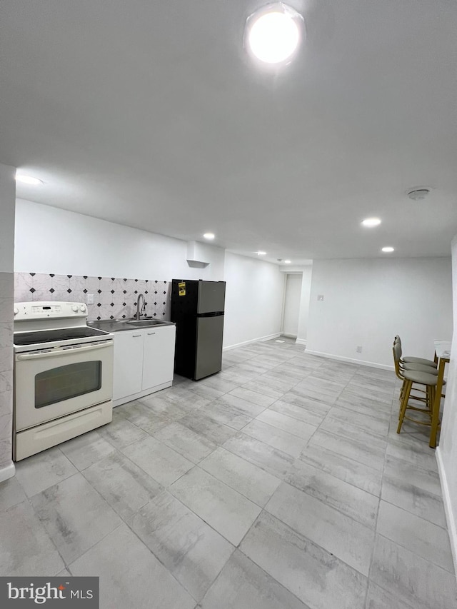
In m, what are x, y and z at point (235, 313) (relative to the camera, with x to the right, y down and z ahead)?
(0.16, 0.22, 5.75)

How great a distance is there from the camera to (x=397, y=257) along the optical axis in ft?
15.3

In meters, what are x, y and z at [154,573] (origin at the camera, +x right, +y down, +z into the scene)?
(-0.37, 1.34, 1.23)

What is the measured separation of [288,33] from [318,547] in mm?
2295

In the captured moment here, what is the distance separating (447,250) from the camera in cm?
371

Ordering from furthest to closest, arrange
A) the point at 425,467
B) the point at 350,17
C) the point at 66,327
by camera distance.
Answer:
the point at 66,327 → the point at 425,467 → the point at 350,17

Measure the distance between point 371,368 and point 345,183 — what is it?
439cm

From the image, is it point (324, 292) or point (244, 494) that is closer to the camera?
point (244, 494)

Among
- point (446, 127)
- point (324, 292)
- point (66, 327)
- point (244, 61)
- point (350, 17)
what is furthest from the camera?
point (324, 292)

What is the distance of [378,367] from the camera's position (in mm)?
4941

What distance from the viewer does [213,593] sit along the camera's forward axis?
45.8 inches

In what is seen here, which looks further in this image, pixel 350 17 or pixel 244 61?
pixel 244 61

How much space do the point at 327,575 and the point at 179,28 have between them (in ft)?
7.74

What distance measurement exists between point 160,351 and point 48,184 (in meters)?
2.09

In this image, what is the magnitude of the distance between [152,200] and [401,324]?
4.88 meters

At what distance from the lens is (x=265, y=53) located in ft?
2.46

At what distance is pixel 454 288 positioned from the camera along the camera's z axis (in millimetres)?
2451

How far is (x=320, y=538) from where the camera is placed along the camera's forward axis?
146cm

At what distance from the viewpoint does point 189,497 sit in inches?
66.0

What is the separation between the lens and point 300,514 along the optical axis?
1.61m

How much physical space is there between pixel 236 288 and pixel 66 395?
13.4 feet

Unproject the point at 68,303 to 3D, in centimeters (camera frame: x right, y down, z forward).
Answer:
(-167, -1, 258)
